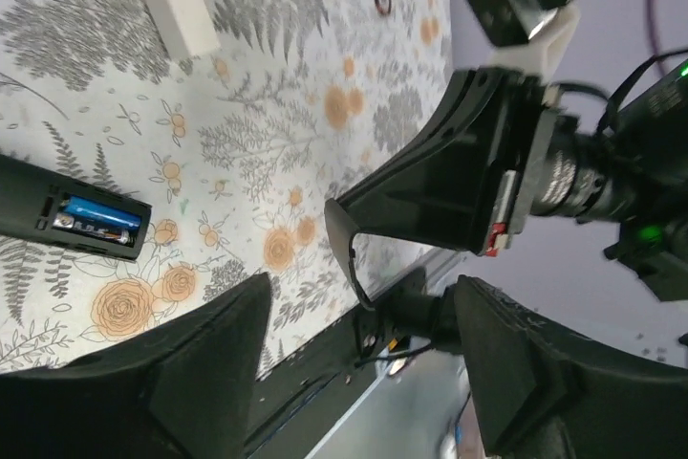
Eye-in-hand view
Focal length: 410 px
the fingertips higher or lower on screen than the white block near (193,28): Lower
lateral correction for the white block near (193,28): Left
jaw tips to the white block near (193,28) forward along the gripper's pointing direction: 19.9 centimeters
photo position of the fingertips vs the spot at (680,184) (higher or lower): Lower
